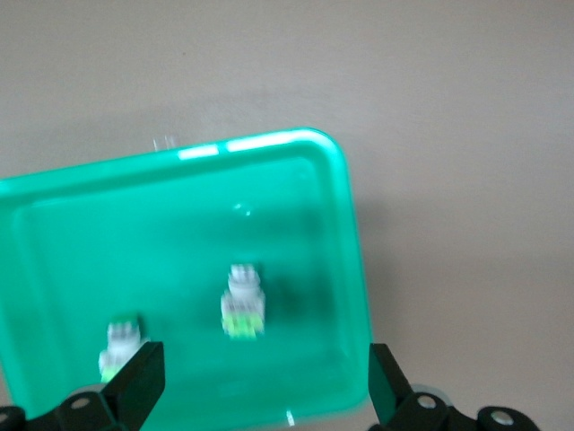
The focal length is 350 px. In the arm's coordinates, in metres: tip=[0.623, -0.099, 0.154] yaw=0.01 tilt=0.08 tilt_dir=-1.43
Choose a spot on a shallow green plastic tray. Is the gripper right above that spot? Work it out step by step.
Shallow green plastic tray: at (142, 233)
Where the gripper would land: (276, 255)
Offset right in the picture ≈ -0.125 m
Offset up in the picture ≈ 0.024 m
Picture right, in the arm's axes = (cos(yaw), sin(yaw)) = (cos(0.01), sin(0.01)) = (1.000, 0.010)
Picture up, in the arm's axes = (-sin(yaw), cos(yaw)) = (-0.010, 1.000)
Move = offset right × picture right + offset up × picture up = -0.125 × (1.000, 0.010) + 0.024 × (-0.010, 1.000) = (-0.125, 0.023) m
New position = tip + move = (0.623, -0.099) + (-0.125, 0.023) = (0.498, -0.076) m
Distance to move = √((-0.125)² + 0.023²) = 0.127 m
Lined up (within 0.02 m)? 0.127 ≥ 0.02, so no
